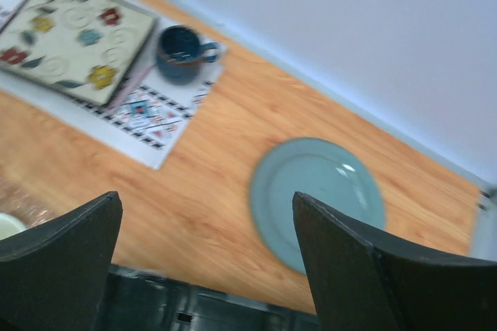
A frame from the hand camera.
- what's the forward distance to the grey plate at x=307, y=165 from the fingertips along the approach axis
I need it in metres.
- approximately 0.228m
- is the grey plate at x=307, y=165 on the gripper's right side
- yes
